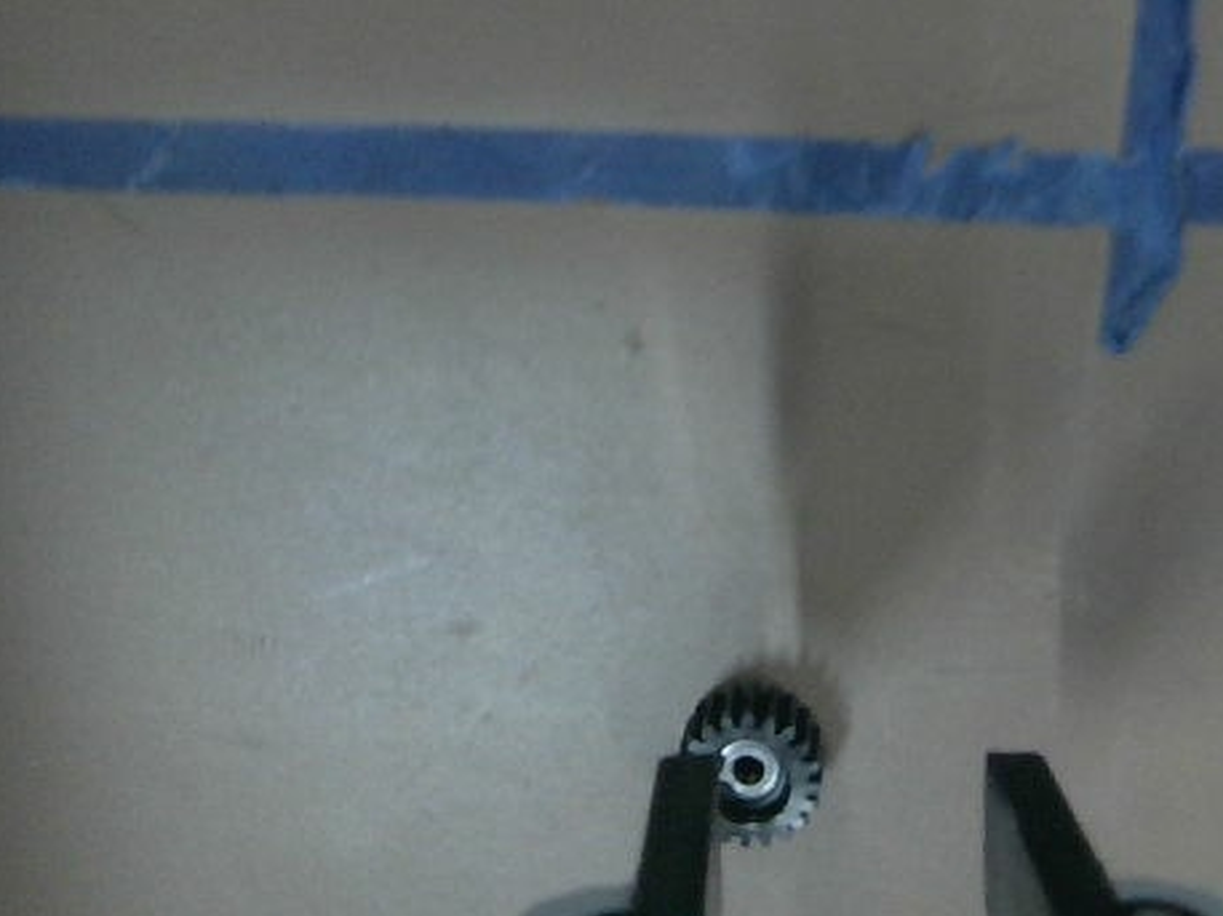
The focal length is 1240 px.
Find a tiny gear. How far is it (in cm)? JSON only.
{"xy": [757, 727], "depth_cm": 18.3}
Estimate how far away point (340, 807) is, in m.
0.200
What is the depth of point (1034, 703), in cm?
18.7
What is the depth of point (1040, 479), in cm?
17.9
